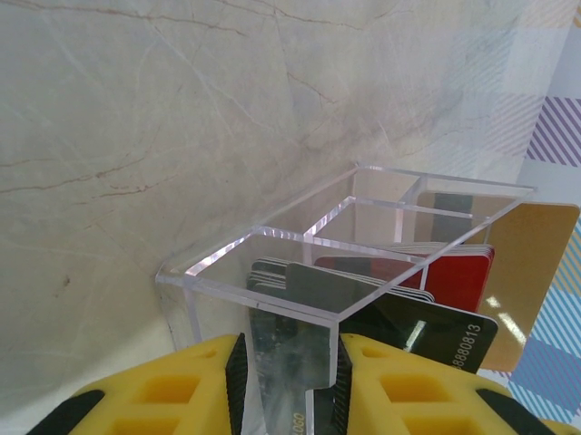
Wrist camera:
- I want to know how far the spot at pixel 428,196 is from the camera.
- About 14.2 centimetres from the camera.
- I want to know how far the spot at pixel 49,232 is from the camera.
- About 7.2 centimetres from the camera.
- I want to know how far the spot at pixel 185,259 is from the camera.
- About 10.0 centimetres from the camera.
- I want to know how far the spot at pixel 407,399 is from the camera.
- About 7.0 centimetres from the camera.
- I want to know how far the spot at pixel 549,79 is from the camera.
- About 42.6 centimetres from the camera.
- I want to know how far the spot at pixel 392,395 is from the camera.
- About 6.9 centimetres from the camera.
